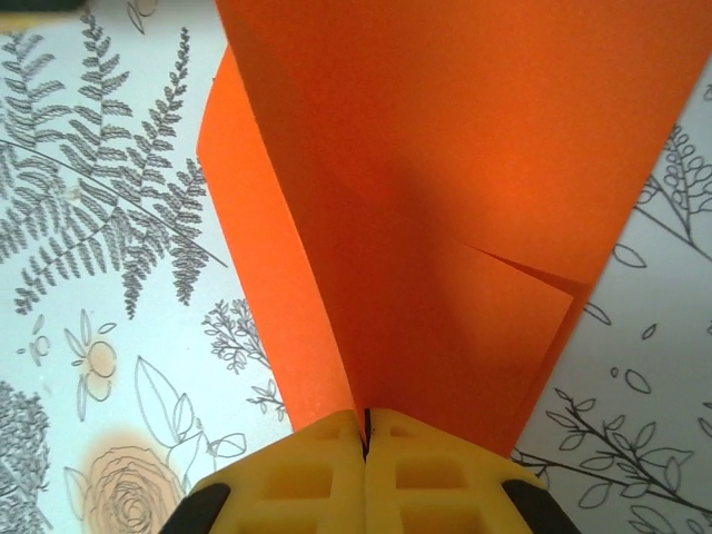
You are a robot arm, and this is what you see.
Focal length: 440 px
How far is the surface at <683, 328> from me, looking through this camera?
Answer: Around 7.9 centimeters.
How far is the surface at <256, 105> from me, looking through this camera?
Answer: Around 10.4 centimeters.
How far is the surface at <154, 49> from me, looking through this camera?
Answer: Around 11.6 centimeters.
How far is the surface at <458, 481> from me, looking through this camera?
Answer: Around 6.9 centimeters.
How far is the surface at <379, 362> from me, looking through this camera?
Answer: Around 9.7 centimeters.
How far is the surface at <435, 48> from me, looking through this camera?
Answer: Around 9.0 centimeters.
